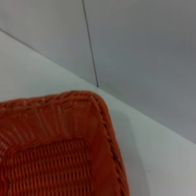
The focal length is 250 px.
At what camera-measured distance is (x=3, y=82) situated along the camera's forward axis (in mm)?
518

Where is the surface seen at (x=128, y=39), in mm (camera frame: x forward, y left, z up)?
(324, -39, 76)

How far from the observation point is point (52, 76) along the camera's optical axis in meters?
0.518

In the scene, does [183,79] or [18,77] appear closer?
[183,79]

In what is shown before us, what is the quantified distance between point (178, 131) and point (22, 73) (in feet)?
1.104

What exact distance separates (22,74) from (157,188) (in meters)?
0.349

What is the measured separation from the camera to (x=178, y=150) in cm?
39.8

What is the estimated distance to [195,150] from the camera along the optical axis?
0.399m

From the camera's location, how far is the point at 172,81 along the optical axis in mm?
330

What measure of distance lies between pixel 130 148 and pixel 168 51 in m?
0.185

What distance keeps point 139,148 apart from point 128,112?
70 mm

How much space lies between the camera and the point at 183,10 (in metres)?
0.242

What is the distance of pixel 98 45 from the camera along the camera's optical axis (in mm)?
370

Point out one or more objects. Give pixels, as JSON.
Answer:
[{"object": "orange basket", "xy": [53, 143]}]

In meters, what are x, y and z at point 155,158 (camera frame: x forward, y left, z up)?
(0.391, -0.092, -0.096)

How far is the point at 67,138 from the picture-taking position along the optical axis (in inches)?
17.32

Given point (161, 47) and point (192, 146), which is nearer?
point (161, 47)

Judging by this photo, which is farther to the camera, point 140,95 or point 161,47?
point 140,95
